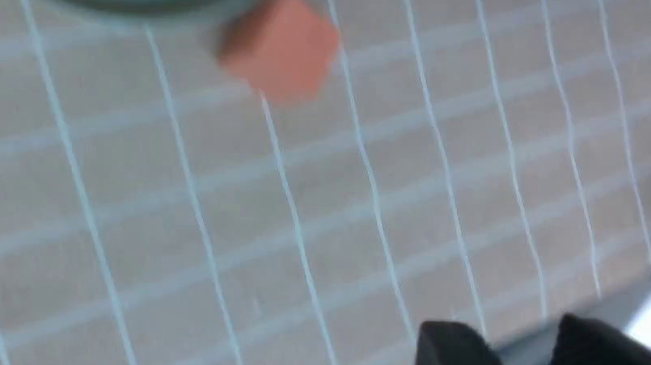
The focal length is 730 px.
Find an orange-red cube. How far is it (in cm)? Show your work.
Pixel: (282, 40)
Endpoints: (242, 18), (325, 77)
Size in pixels = sqrt((325 - 242)^2 + (77 - 18)^2) = 102 px
Actual size: about 4.5 cm
Distance = focal length * actual size / size in pixels = 730 * 4.5 / 102 = 32.2 cm
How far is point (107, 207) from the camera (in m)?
0.309
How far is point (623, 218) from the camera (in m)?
0.456
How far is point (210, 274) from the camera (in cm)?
33.0
